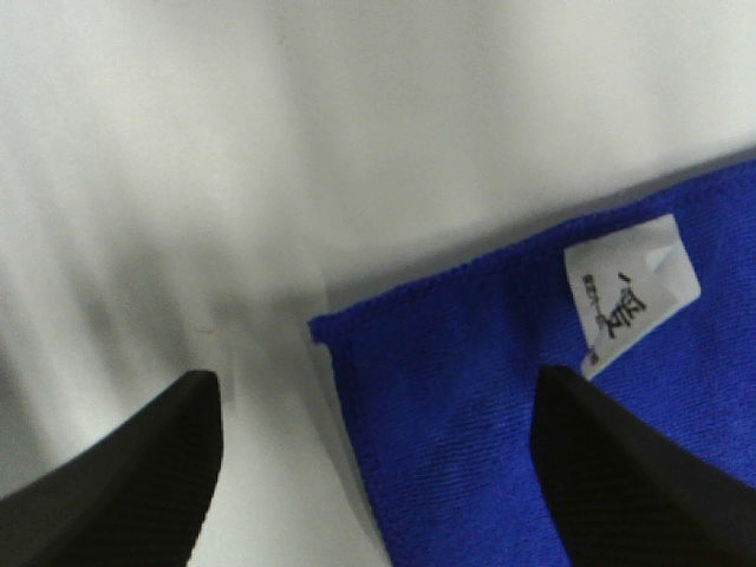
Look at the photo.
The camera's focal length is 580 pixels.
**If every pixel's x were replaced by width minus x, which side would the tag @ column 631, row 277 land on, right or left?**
Left

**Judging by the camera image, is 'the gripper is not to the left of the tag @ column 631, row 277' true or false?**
False

